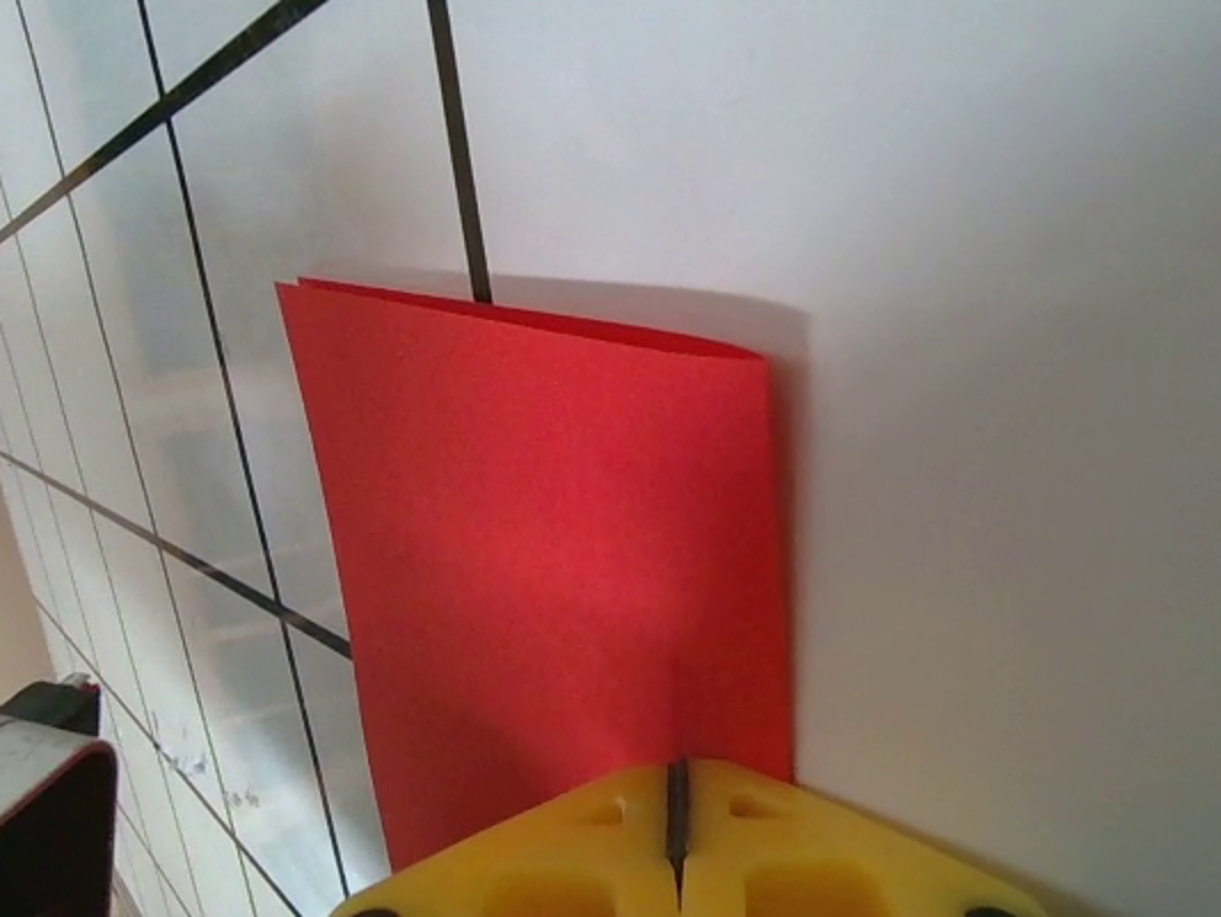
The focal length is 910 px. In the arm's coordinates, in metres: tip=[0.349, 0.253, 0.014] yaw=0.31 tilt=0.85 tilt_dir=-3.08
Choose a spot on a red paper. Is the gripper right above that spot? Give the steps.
Red paper: pixel (556, 511)
Spot straight below the gripper: (702, 801)
Error right in the image ≈ -0.018 m
Error up in the image ≈ 0.029 m
Image right, in the arm's axes = (cos(yaw), sin(yaw)) = (cos(0.31), sin(0.31)) = (0.952, 0.305)
Image up, in the arm's axes = (-sin(yaw), cos(yaw)) = (-0.305, 0.952)
Move = error right × image right + error up × image up = -0.018 × (0.952, 0.305) + 0.029 × (-0.305, 0.952) = (-0.026, 0.022) m
Goal = tip + move = (0.349, 0.253) + (-0.026, 0.022) = (0.323, 0.275) m
Length of the move = √((-0.026)² + 0.022²) = 0.034 m
Lined up (within 0.02 m)? 0.034 ≥ 0.02, so no
